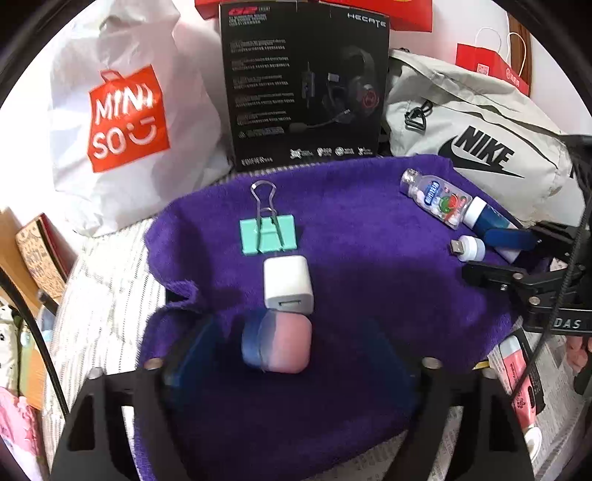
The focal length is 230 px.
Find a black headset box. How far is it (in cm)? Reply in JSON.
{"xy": [303, 85], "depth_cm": 21.3}
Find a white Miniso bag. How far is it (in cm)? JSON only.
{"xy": [126, 118], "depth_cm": 12.5}
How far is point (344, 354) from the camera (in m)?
0.121
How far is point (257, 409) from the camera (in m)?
0.100
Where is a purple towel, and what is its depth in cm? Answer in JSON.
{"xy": [363, 237], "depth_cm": 18.7}
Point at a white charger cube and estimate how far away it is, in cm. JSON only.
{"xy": [288, 283], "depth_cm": 12.7}
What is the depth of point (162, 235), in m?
0.150
